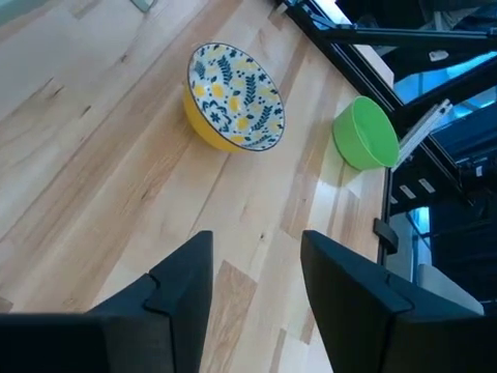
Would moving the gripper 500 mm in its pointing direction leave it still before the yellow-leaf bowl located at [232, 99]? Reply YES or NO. NO.
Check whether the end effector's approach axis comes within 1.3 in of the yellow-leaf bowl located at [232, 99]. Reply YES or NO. YES.
